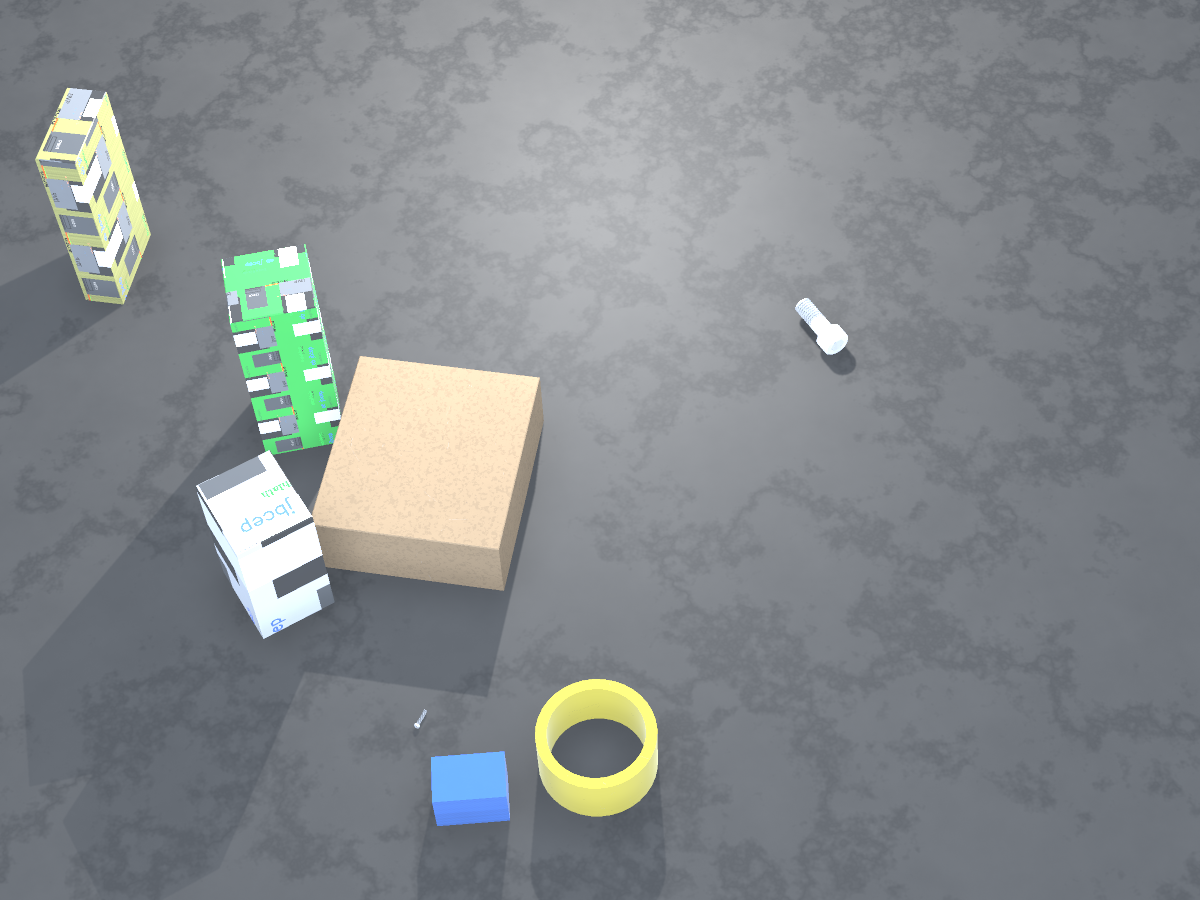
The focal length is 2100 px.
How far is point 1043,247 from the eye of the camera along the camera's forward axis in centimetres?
192.5

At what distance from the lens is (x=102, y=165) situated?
5.995 feet

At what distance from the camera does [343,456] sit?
1735 millimetres

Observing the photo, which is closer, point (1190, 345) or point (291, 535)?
point (291, 535)

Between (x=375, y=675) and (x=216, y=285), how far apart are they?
1.465 feet

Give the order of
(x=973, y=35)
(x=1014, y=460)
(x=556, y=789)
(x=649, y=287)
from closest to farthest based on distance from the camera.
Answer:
(x=556, y=789), (x=1014, y=460), (x=649, y=287), (x=973, y=35)

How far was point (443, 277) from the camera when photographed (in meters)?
1.93

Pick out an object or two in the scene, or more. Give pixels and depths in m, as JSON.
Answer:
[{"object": "box", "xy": [266, 543], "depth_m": 1.615}, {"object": "block", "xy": [470, 788], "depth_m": 1.580}]

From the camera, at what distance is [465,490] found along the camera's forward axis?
5.614 ft

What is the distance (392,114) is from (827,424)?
0.56 m

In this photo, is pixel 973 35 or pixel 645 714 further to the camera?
pixel 973 35

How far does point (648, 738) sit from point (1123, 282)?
650 mm

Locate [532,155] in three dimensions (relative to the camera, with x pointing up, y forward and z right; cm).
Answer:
(28.3, 201.2, -6.5)

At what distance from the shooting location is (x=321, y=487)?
67.61 inches

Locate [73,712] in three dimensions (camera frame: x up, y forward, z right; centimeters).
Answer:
(-21.0, 167.6, -42.1)

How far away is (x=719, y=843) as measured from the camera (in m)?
1.59

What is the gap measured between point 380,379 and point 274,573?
0.21m

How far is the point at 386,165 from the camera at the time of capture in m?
2.01
